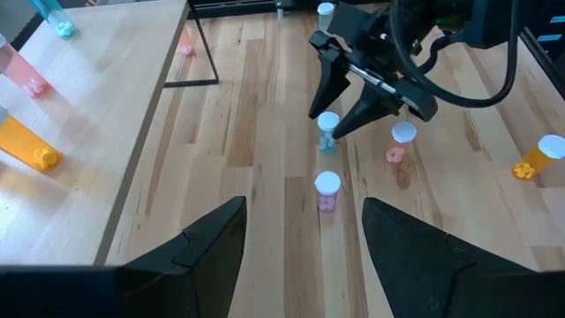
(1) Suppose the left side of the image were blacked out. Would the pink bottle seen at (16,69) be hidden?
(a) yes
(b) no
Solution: (a) yes
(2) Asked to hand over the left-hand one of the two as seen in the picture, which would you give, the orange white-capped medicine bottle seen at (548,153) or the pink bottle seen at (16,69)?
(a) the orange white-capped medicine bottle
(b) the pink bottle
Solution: (b) the pink bottle
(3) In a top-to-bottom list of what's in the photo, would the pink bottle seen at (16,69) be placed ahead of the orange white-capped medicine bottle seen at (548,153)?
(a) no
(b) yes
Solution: (b) yes
